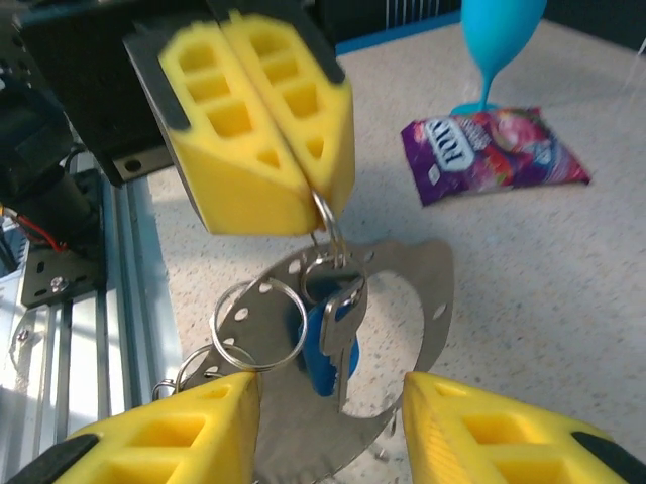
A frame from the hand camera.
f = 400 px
Input: Say which is nearer to the lens: the point at 216,29 or the point at 502,391. Tell me briefly.
Output: the point at 216,29
Input: From where the camera stands, is the point at 12,201 or the point at 375,394 closer? Tell me briefly.
Output: The point at 375,394.
Input: What is the distance between the camera and the point at 226,33, in cm? Tell me briefly.
Output: It's about 10.9 cm away.
Input: closer to camera: the point at 162,313 or the point at 158,112? Tell me briefly.
Output: The point at 158,112, I think.
